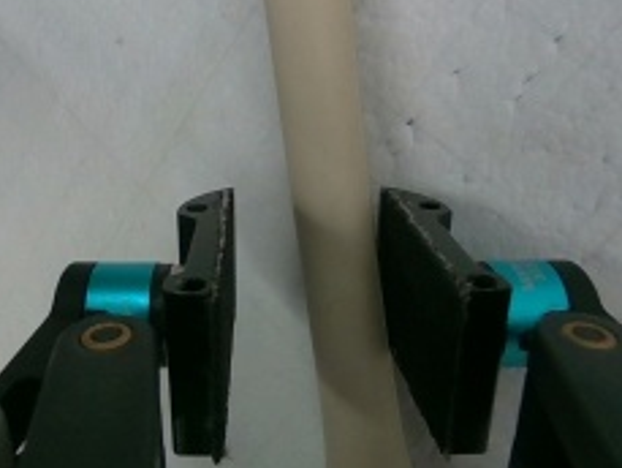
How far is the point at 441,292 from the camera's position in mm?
73

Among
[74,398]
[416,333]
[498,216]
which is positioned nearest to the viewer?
[74,398]

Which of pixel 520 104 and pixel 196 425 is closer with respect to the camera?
pixel 196 425

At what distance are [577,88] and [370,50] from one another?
35mm

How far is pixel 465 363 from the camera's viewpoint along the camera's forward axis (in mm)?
70

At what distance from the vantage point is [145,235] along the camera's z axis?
0.135 metres

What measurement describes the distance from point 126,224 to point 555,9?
98 millimetres

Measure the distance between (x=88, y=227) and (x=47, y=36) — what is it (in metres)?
0.053

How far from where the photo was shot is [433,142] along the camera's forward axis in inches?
4.16

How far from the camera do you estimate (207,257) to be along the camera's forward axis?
0.080 metres

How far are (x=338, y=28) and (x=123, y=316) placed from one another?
6.5cm

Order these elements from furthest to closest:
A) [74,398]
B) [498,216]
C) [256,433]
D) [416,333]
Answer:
[256,433], [498,216], [416,333], [74,398]

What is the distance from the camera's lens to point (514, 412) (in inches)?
3.36

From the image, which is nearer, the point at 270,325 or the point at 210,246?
the point at 210,246

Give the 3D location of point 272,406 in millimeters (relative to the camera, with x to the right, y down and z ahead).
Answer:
(-8, 35, 120)

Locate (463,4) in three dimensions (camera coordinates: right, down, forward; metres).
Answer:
(0.026, -0.039, 0.103)

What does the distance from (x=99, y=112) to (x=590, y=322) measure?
0.117 metres

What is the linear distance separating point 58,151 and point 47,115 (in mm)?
11

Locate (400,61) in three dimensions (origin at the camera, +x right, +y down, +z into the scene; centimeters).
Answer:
(1.6, -3.1, 10.8)

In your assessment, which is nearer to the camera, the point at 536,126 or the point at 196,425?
the point at 196,425

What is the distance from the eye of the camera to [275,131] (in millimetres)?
119

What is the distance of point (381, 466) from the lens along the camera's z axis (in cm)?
9.2

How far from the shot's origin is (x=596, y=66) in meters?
0.095
